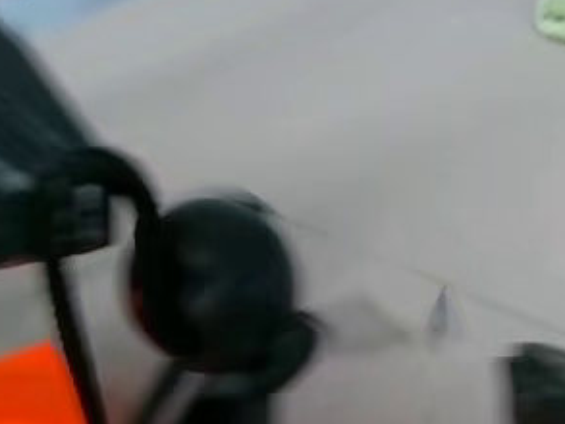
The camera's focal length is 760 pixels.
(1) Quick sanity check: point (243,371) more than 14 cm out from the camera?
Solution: no
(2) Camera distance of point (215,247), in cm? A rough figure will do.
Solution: 8
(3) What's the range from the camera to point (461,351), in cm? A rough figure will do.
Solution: 24
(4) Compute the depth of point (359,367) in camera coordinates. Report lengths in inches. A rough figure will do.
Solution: 10
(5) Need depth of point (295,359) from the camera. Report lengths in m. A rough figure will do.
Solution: 0.08
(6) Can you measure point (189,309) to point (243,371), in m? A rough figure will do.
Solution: 0.01
